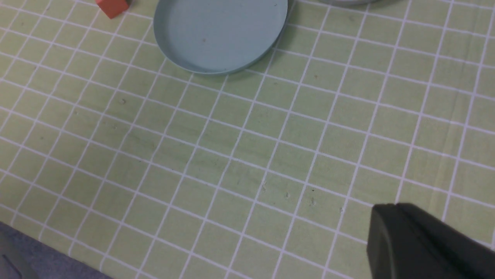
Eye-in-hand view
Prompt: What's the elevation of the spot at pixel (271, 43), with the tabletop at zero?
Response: 1.8 cm.

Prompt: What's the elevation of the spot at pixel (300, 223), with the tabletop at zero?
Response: 0.0 cm.

